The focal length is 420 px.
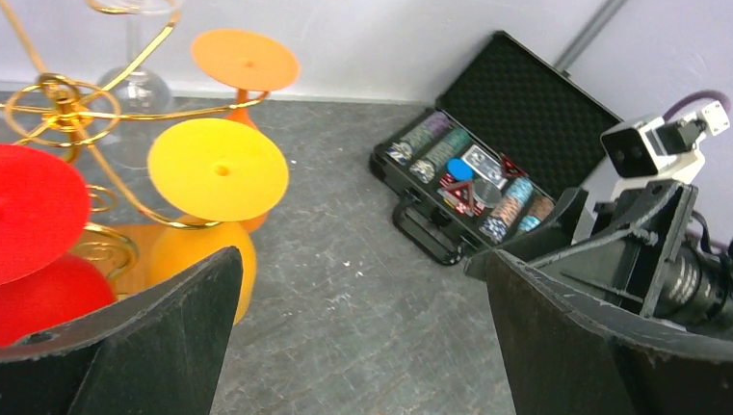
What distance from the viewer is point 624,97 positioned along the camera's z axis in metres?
0.870

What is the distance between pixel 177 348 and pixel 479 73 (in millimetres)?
849

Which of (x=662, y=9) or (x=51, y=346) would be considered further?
(x=662, y=9)

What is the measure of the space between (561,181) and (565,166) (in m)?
0.032

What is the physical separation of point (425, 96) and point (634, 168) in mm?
681

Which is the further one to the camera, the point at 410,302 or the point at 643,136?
the point at 410,302

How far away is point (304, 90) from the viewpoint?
81.7 cm

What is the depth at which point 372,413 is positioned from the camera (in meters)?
0.519

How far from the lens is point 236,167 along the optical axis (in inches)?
9.44

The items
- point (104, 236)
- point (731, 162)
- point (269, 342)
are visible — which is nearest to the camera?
point (104, 236)

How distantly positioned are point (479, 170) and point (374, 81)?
0.289 metres

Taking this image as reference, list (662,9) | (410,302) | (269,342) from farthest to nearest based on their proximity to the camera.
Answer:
(662,9)
(410,302)
(269,342)

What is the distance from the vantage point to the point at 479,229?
690mm

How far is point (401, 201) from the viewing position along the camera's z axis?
698mm

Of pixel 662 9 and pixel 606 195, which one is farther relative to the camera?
pixel 606 195

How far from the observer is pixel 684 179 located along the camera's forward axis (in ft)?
0.934

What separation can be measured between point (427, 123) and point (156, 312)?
73.8cm

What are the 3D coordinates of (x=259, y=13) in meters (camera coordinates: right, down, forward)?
(-0.171, -0.310, 0.665)

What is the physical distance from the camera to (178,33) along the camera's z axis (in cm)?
64.9

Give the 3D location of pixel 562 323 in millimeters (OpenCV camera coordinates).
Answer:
(43, 26, 91)

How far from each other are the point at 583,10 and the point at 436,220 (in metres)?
0.587

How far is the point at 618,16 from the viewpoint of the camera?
2.838ft

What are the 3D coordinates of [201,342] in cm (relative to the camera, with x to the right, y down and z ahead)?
(-4.5, 3.7, 11.3)
